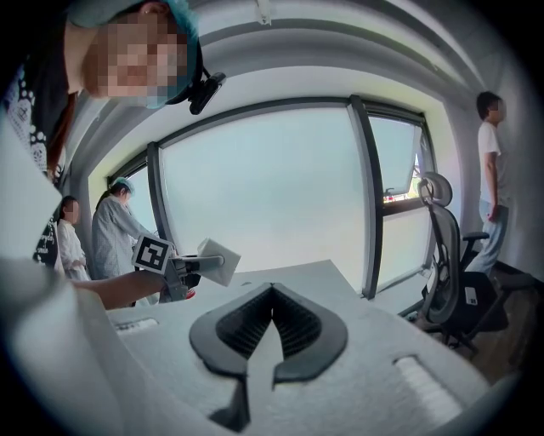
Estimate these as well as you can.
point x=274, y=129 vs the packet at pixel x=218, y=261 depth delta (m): 0.540
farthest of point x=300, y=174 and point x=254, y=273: point x=300, y=174
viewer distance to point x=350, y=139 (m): 0.807
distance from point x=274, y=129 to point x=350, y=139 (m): 0.584
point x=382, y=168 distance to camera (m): 0.859
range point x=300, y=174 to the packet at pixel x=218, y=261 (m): 0.778
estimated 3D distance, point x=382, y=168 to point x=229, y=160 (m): 1.246
